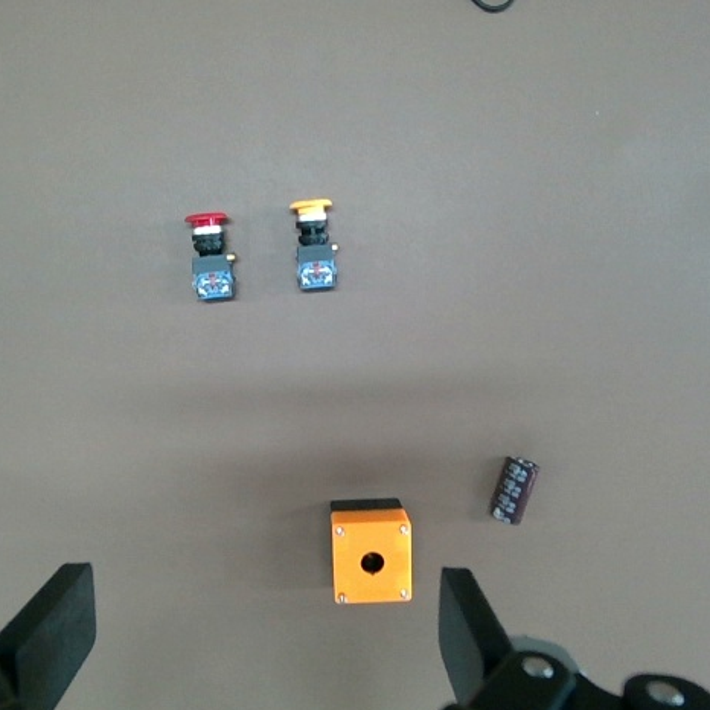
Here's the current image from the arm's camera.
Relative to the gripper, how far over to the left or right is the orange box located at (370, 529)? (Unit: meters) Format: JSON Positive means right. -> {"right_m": 0.068}
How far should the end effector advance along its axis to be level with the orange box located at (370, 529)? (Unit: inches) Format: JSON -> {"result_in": 14.1}
